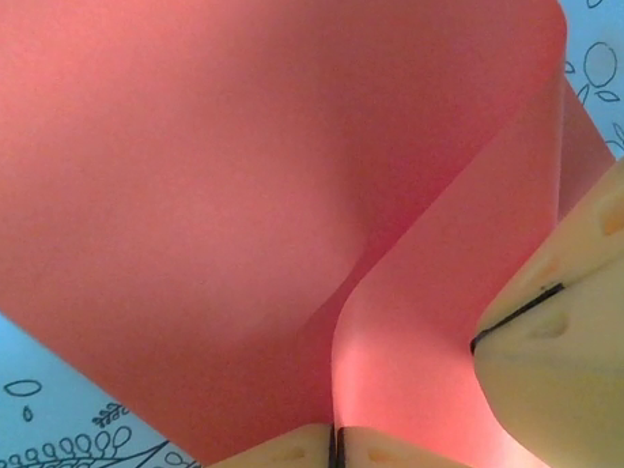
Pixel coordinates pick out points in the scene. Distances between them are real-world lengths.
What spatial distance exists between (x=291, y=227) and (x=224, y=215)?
0.011 meters

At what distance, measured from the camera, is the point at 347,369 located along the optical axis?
0.305 ft

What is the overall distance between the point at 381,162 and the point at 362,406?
4.4 cm

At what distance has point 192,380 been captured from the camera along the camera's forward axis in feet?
0.275

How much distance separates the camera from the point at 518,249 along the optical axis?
0.104m

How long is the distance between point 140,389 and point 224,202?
1.25 inches

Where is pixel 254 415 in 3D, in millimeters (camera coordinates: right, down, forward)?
(-10, 31, 88)

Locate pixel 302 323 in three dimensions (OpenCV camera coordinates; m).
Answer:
(-0.002, 0.015, 0.090)

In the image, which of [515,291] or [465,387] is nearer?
[515,291]

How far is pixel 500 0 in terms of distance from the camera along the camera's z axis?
0.098m

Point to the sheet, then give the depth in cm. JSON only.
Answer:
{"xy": [200, 159], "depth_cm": 8.2}

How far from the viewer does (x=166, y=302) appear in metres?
0.082

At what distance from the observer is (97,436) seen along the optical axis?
0.261ft

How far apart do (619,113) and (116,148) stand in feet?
0.329

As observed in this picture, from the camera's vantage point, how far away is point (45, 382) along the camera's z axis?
0.251 ft

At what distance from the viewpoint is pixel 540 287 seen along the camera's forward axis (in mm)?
69

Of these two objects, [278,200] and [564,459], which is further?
[278,200]
